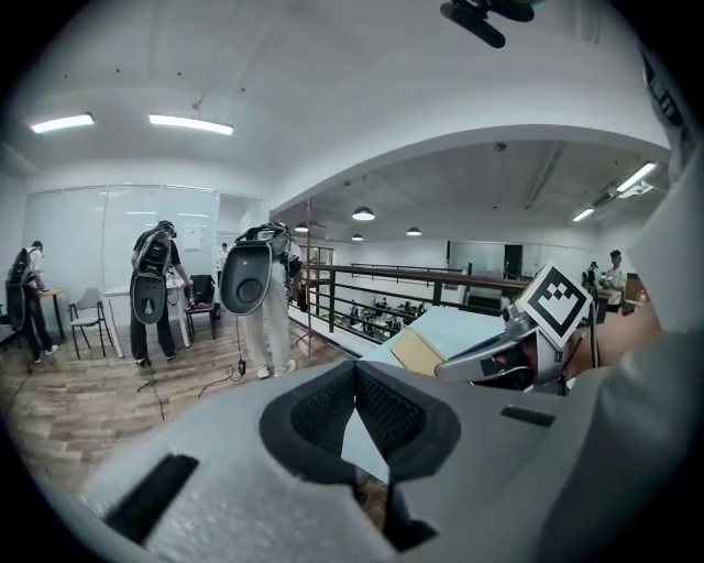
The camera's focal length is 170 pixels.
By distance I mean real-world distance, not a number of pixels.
Query: What's the length of the vector from the point at (229, 201) to the point at (284, 143)? Use a full sentence.
Result: The point at (229, 201) and the point at (284, 143) sit about 1.61 m from each other.
Query: Please compare the point at (234, 335) and the point at (316, 191) and say which is nearer to the camera. Use a full sentence.
Result: Out of the point at (234, 335) and the point at (316, 191), closest to the camera is the point at (234, 335).
Query: How do the point at (501, 300) and the point at (259, 217) compare, which is closer to the camera? Use a full sentence.
Result: Weighing the point at (501, 300) against the point at (259, 217) for camera distance, the nearer is the point at (259, 217).
Query: In the actual world, the point at (501, 300) is how far from the point at (259, 217)? Use a full sentence.
Result: The Euclidean distance from the point at (501, 300) to the point at (259, 217) measures 7.36 m.
Query: At what distance from the camera does the point at (284, 143) appear? Use a full sentence.
Result: The camera is separated from the point at (284, 143) by 2.62 m.
Query: please estimate depth for the point at (229, 201)
Use a full sentence.
Result: The range from the camera to the point at (229, 201) is 2.71 m.
Query: distance camera the point at (257, 173)
Use a full sentence.
Result: By my estimate, the point at (257, 173) is 2.80 m from the camera.
